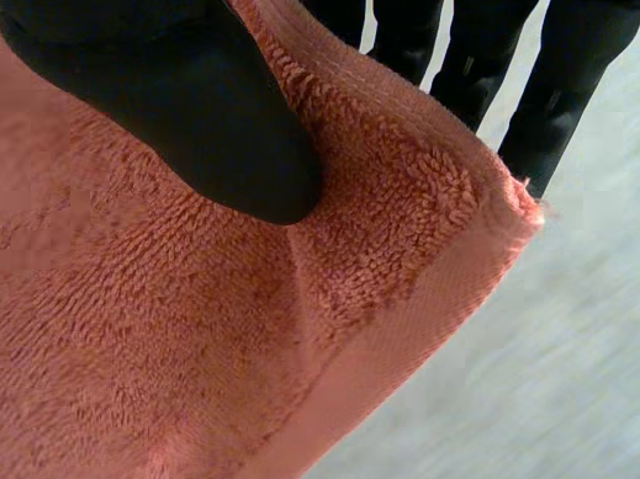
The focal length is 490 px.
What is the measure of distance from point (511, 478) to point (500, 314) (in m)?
0.186

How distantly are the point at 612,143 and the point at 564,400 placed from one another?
32.2 cm

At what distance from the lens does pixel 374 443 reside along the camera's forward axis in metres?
0.538

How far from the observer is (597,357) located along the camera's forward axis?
0.557 meters

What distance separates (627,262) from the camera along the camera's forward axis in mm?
572

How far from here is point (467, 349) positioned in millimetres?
554

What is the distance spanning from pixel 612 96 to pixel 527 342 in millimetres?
331

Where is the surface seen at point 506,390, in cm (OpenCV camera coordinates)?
(21.6, 17.6, 54.9)

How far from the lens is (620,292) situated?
567 millimetres

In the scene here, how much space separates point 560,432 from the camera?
54.5 centimetres

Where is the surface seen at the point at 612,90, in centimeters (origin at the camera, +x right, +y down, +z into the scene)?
(37.1, -19.0, 59.9)

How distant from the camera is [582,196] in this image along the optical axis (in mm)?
581

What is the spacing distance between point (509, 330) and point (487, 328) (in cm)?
2.7

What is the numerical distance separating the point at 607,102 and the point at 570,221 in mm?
163

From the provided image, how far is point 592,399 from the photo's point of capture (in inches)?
21.69

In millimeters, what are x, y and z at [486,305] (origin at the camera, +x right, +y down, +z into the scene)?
(195, 78, 560)

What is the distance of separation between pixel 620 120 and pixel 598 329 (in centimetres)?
26.5

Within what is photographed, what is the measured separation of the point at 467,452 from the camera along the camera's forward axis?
0.540 metres
